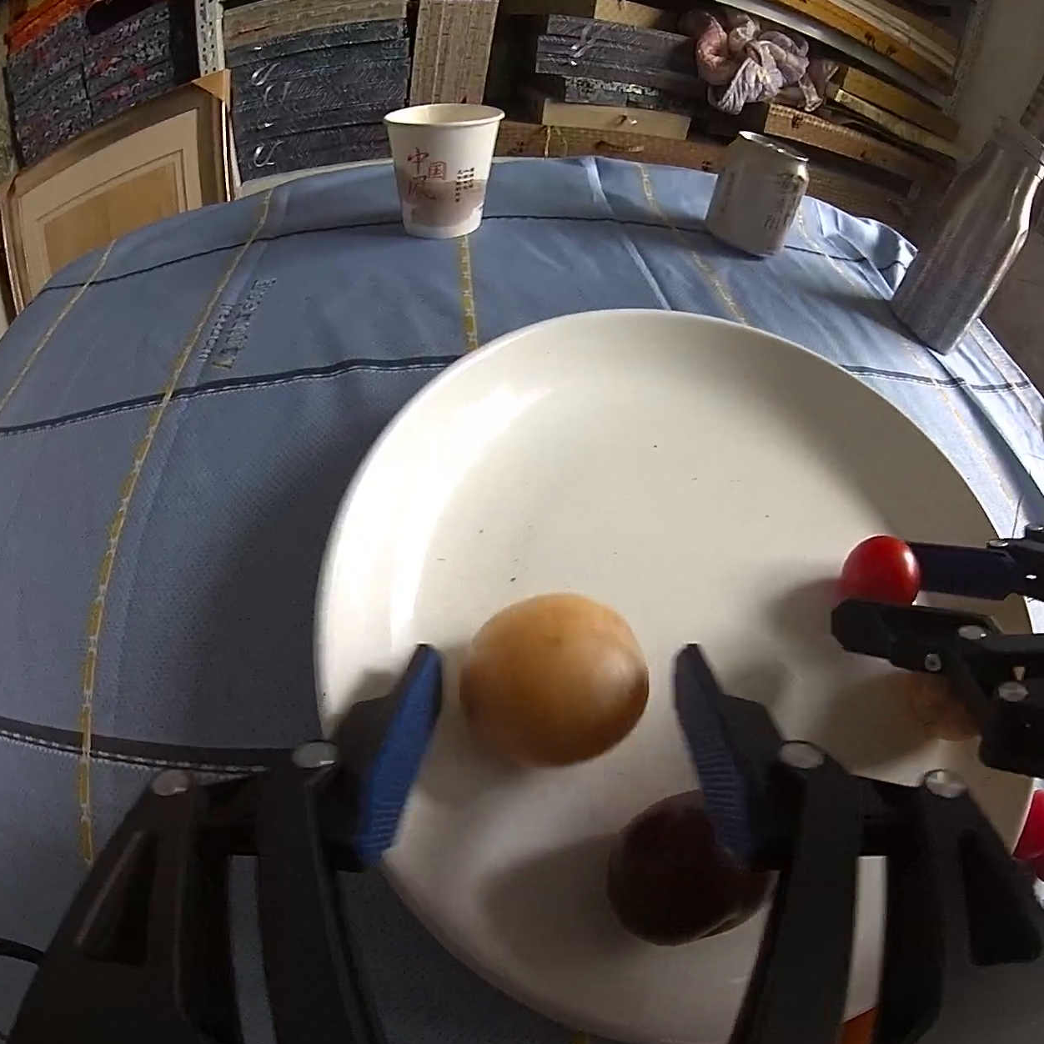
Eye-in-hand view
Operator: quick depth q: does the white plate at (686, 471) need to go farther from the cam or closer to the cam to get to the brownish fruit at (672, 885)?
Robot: closer
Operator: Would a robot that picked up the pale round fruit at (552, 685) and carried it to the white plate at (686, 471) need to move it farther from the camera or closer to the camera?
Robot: farther
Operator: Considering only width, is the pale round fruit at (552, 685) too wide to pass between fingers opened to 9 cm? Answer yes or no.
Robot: No
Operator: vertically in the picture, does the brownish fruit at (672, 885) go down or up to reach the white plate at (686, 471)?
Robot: up
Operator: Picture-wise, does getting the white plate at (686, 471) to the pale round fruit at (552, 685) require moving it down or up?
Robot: down
